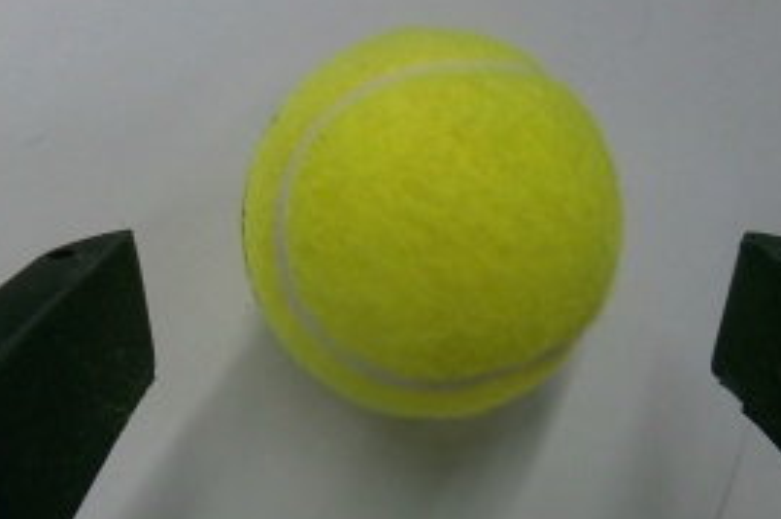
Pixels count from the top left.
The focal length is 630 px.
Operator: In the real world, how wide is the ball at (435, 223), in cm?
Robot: Around 5.7cm.
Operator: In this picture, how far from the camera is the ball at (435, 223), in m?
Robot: Around 0.083m.
